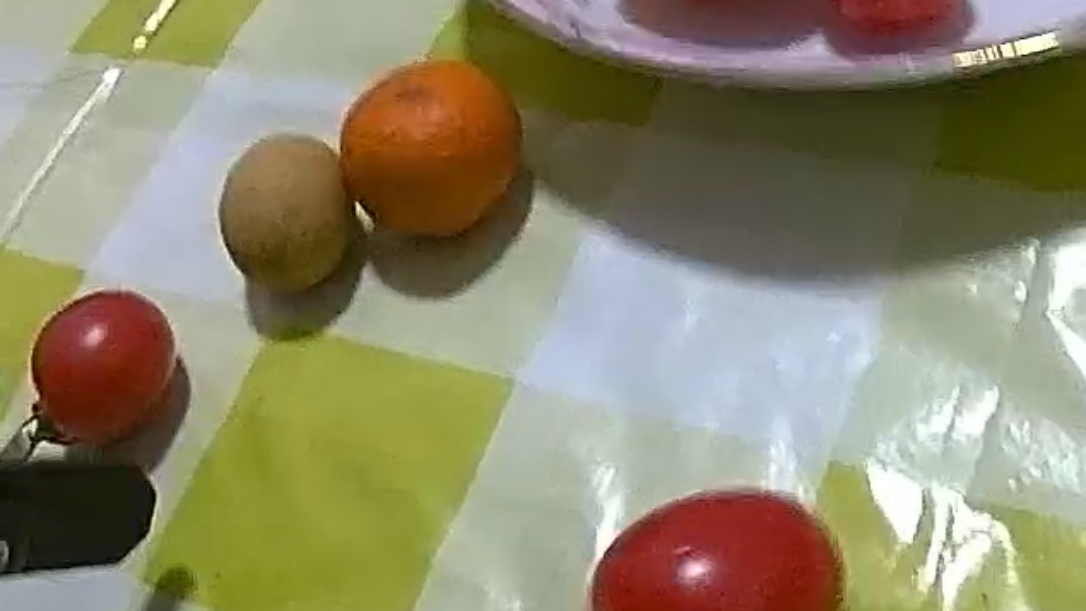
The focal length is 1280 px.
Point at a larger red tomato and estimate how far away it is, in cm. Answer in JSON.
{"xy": [717, 601], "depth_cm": 16.0}
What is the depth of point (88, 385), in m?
0.220
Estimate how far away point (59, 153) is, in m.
0.278
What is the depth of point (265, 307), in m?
0.243
